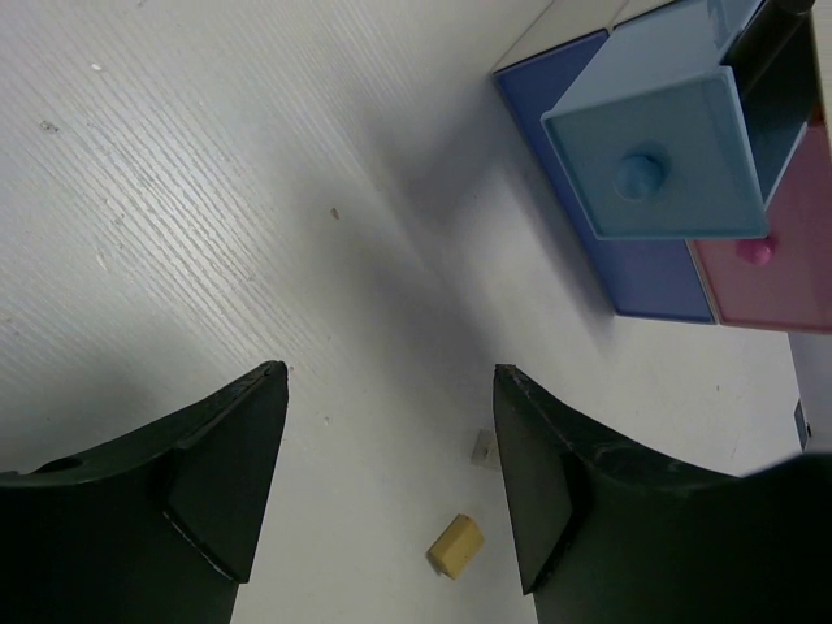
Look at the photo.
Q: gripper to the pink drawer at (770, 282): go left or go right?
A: right
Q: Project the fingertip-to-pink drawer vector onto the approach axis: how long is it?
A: 13.5 centimetres
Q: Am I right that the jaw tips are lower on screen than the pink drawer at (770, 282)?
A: yes
